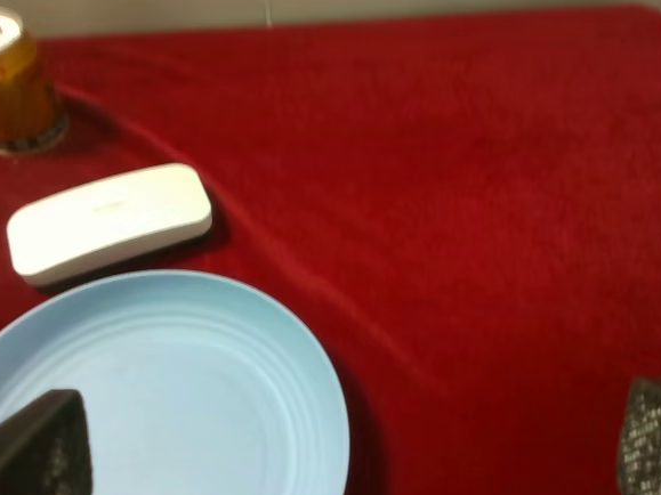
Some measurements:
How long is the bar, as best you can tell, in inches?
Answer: Approx. 5.1 inches.
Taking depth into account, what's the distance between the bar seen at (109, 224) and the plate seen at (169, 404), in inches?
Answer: Approx. 5.0 inches.
